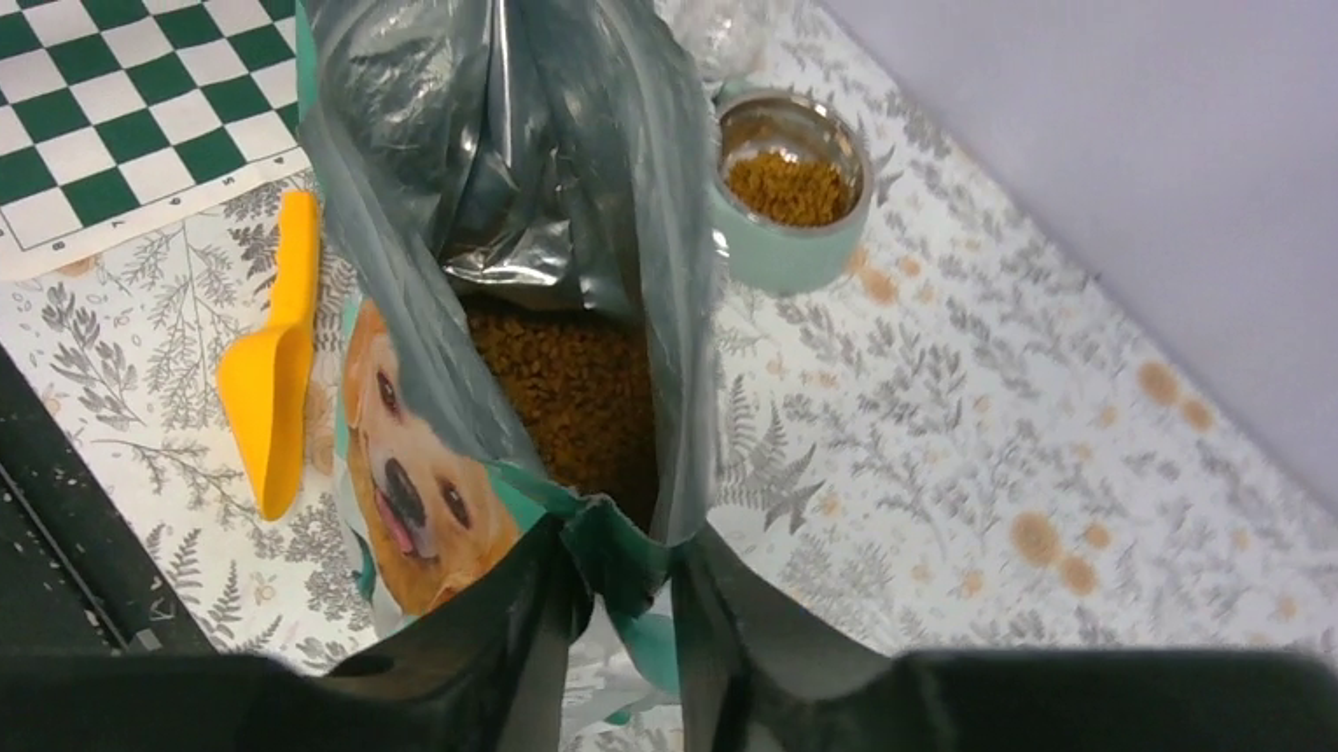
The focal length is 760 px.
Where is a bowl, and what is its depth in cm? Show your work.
Location: (789, 261)
Endpoints: (785, 295), (799, 94)
Size in pixels = sqrt((799 - 785)**2 + (295 - 94)**2) = 201 px
True size ~ 15.8 cm
Depth = focal length * true size / size in pixels = 760 * 15.8 / 201 = 59.7 cm
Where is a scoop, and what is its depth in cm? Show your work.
Location: (264, 366)
Endpoints: (226, 350), (311, 357)
Size in pixels = sqrt((311 - 226)**2 + (357 - 350)**2) = 85 px
True size ~ 4.9 cm
Depth = focal length * true size / size in pixels = 760 * 4.9 / 85 = 43.8 cm
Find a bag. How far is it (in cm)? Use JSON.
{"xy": [506, 135], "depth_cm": 18.8}
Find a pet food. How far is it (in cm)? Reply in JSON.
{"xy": [789, 191], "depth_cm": 58.9}
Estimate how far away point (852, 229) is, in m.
0.56
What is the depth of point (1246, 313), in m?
0.58
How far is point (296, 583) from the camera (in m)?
0.45
